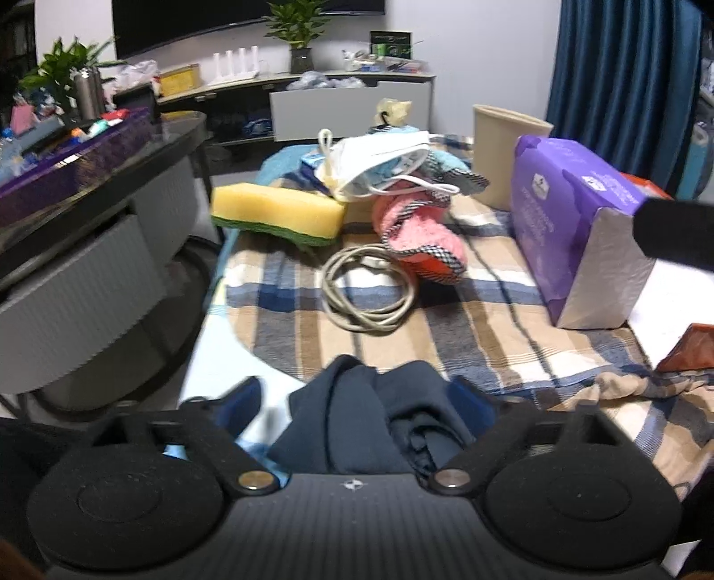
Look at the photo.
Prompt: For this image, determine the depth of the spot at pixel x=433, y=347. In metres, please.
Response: Approx. 0.194 m

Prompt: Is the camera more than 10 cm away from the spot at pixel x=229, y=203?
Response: Yep

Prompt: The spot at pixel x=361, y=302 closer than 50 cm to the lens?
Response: Yep

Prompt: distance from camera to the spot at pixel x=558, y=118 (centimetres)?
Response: Approx. 122.5 cm

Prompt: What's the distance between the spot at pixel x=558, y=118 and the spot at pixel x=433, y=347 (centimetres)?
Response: Approx. 169.1 cm

